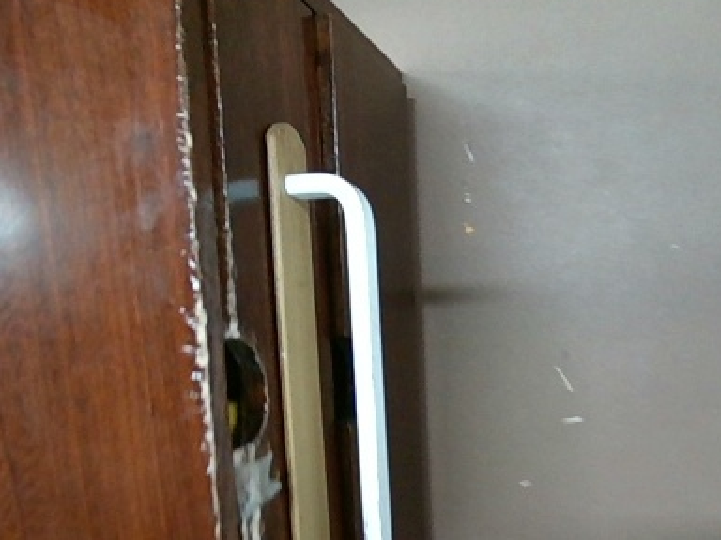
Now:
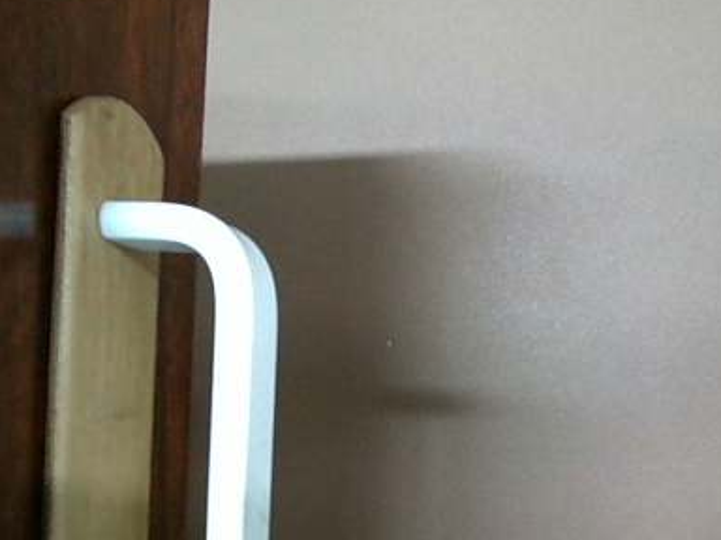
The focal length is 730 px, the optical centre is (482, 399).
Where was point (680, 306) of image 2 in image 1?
out of view
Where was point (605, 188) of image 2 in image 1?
out of view
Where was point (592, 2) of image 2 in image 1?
out of view
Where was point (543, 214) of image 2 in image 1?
out of view
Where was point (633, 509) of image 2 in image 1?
out of view
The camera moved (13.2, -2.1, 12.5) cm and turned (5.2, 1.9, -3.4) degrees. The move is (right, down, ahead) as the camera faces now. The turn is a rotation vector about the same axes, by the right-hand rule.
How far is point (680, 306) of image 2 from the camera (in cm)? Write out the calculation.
In image 1: out of view, so can't triangulate
Depth ≈ 26.0 cm
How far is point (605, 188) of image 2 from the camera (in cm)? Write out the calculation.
In image 1: out of view, so can't triangulate
Depth ≈ 26.5 cm
